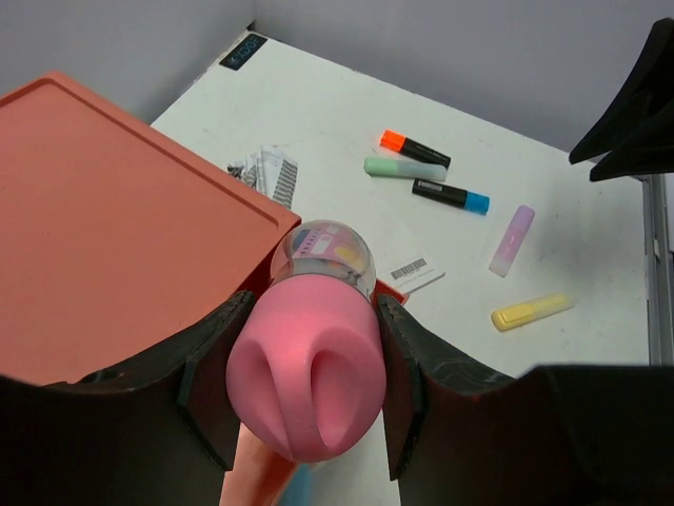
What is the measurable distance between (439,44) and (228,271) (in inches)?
24.17

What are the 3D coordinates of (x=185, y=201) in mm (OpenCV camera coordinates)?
(-83, -32, 239)

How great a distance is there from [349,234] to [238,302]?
54mm

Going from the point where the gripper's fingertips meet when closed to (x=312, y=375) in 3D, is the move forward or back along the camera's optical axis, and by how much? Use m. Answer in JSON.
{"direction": "back", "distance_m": 0.040}

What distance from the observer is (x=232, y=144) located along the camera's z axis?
56.5 centimetres

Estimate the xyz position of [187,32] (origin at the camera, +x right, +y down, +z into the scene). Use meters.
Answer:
(-0.201, -0.320, 0.583)

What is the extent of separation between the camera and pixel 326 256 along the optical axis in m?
0.14

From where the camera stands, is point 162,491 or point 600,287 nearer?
point 162,491

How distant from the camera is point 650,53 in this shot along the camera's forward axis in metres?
0.34

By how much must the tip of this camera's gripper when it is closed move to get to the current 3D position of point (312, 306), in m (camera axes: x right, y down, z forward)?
(0.001, -0.004, -0.038)

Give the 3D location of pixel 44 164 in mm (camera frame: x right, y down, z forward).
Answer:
(-165, -53, 237)

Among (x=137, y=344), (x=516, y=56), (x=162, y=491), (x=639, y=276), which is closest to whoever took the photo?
(x=162, y=491)

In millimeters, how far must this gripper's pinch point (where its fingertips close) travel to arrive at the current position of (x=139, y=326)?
99

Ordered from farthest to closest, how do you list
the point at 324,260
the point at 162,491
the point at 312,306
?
the point at 324,260
the point at 312,306
the point at 162,491

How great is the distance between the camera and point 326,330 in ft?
0.35

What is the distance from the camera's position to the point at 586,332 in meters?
0.49

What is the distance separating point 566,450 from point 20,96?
0.33 metres

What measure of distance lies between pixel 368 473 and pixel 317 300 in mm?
325

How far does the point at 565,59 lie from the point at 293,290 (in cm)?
68.3

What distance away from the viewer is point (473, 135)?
0.65 m

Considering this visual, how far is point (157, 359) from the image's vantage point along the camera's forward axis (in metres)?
0.09

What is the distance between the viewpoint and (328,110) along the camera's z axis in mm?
634

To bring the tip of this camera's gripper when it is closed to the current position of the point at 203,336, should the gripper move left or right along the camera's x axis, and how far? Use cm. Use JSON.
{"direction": "left", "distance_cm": 2.5}

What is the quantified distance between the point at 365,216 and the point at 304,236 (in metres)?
0.38

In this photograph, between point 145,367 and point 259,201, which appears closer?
point 145,367

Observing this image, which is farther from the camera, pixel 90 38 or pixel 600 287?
pixel 600 287

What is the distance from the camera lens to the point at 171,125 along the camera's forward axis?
1.861 feet
